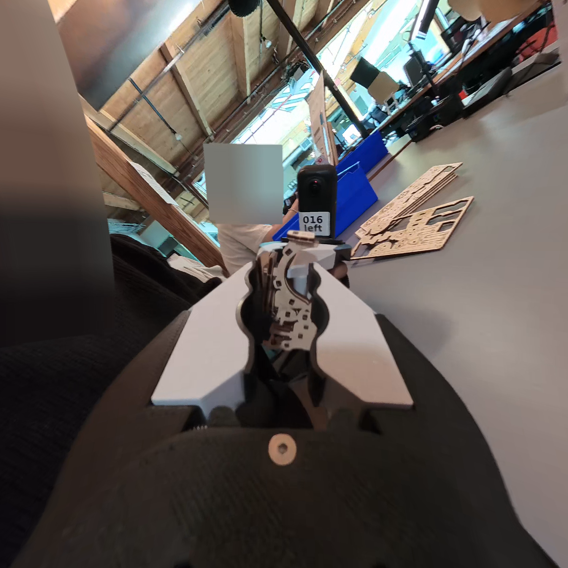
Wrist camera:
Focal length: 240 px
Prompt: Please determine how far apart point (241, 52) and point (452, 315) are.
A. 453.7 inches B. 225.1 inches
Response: B

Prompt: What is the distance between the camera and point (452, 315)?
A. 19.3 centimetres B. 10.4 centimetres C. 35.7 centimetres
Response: A

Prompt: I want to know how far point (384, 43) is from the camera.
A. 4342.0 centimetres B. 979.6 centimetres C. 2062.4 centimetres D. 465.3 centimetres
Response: D

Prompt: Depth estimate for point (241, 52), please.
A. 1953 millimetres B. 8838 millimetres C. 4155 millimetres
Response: C

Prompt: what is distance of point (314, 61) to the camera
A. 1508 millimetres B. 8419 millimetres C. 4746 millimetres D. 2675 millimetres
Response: A

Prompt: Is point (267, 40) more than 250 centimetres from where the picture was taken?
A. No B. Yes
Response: B

